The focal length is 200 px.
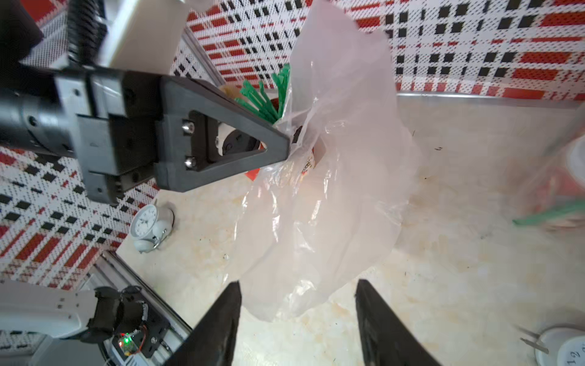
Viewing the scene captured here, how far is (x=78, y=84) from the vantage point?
0.301ft

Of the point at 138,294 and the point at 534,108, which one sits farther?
the point at 138,294

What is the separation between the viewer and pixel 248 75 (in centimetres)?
84.1

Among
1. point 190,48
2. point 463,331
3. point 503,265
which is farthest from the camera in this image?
point 190,48

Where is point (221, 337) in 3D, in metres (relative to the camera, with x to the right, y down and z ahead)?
(-0.026, 0.051, 0.072)

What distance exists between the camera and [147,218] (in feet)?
2.054

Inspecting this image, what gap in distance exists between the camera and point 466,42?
0.462 meters

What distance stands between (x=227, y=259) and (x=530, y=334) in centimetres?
55.8

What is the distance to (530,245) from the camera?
1.118ft

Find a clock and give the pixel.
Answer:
(566, 348)

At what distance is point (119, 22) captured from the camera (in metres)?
0.100

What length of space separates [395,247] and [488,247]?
0.482 ft

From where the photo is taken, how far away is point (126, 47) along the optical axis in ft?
0.344

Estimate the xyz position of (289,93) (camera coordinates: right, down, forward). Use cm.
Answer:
(-0.3, -5.5, 14.1)

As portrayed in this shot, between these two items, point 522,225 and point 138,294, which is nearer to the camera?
point 522,225

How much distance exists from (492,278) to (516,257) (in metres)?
0.054

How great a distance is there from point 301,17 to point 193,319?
2.525 feet

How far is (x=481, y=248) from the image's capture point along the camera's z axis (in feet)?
1.181
